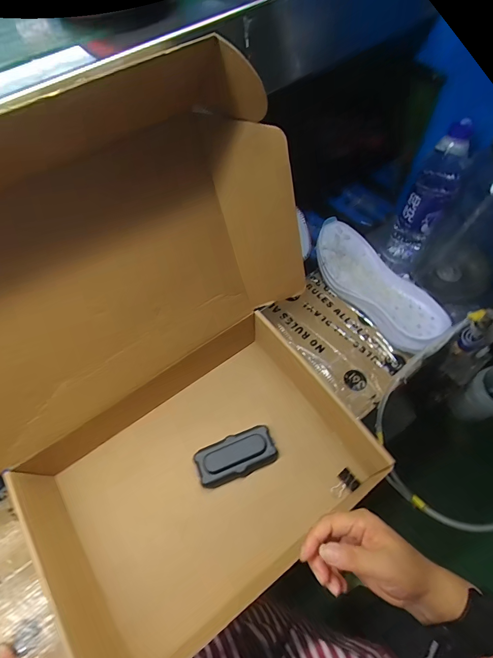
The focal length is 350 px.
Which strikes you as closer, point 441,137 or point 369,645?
point 441,137

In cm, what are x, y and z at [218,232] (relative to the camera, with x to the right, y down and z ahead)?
(-3.2, -11.2, 40.8)

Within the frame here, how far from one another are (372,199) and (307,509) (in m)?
0.644

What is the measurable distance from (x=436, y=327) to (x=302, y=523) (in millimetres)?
341

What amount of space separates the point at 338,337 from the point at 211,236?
0.916ft

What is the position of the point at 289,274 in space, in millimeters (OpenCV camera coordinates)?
(54, -68, 437)

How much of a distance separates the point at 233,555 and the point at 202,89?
1.578 ft

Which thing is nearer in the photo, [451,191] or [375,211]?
[451,191]

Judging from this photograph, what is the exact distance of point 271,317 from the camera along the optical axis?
592 millimetres

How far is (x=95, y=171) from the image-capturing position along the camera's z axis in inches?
12.49

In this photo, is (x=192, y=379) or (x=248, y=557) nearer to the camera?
(x=248, y=557)

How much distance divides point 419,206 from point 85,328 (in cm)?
51.9

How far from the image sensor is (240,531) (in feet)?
1.411

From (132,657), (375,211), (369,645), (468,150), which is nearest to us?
(132,657)

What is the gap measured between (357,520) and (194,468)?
22.3 centimetres

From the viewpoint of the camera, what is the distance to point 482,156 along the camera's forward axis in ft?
1.480

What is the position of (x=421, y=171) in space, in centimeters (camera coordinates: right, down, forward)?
(27.7, -25.0, 55.7)

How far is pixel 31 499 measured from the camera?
1.345 ft

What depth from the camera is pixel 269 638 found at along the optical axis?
0.507m

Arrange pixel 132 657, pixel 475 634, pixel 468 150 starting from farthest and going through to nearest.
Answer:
pixel 468 150 > pixel 132 657 > pixel 475 634

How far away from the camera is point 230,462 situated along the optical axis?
0.457 metres

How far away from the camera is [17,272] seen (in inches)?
13.10

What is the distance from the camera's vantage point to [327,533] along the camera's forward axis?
318 mm
